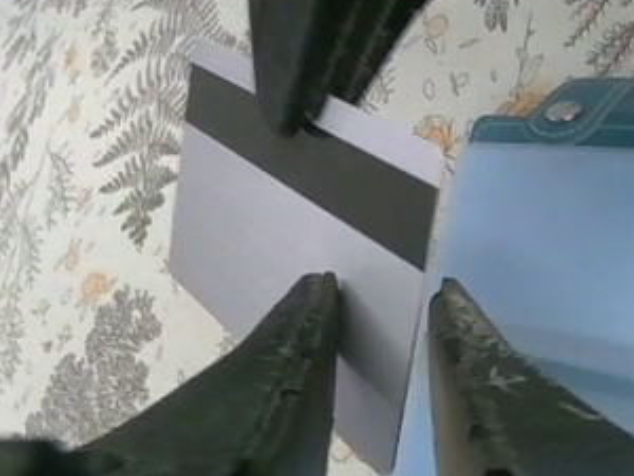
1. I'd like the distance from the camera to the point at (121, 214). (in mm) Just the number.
434
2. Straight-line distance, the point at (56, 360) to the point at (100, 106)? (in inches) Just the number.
5.2
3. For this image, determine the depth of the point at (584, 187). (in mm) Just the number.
255
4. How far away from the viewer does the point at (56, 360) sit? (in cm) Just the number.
43.5
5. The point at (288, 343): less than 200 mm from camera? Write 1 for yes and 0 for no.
1
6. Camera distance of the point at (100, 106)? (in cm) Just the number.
47.7
